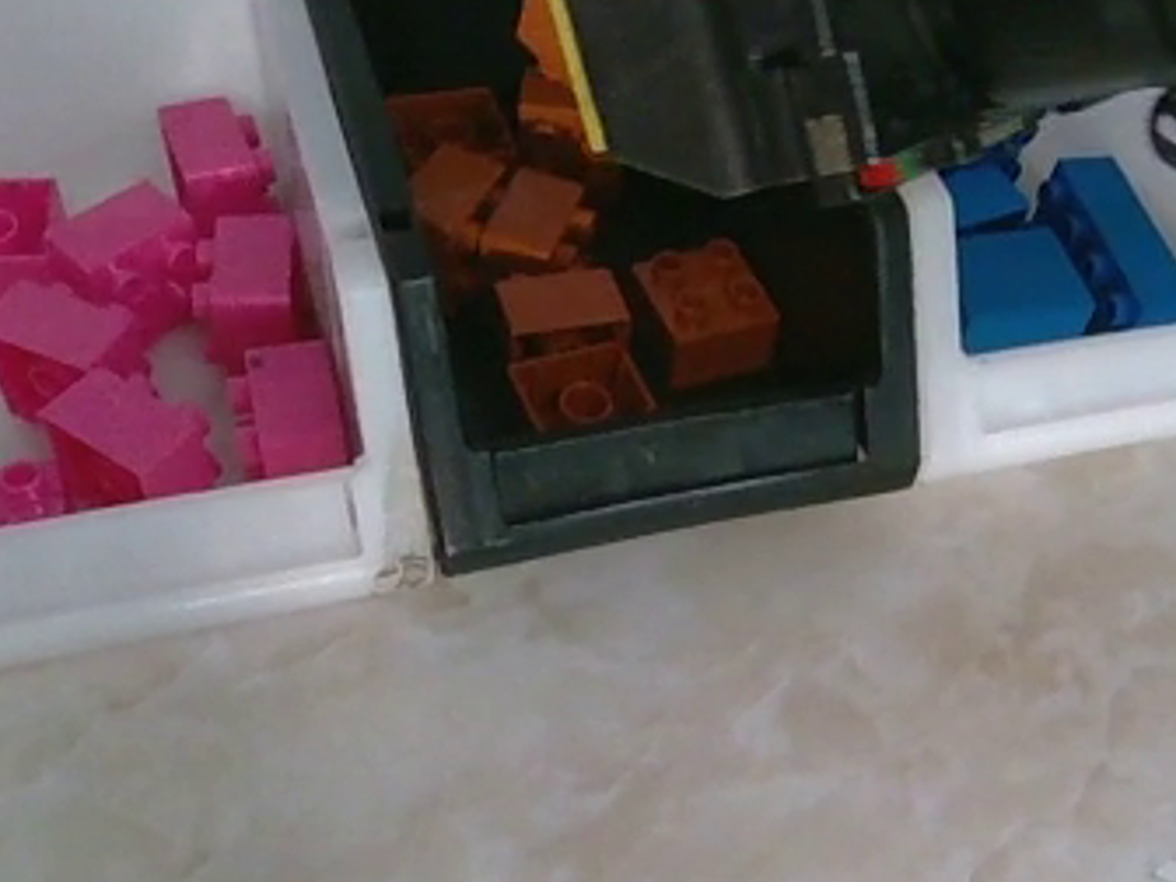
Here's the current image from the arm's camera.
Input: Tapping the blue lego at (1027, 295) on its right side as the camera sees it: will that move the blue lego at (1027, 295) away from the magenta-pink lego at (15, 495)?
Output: no
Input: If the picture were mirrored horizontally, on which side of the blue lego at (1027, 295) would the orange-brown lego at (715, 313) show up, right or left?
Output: right
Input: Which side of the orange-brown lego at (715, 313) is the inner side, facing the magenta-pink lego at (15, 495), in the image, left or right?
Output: left
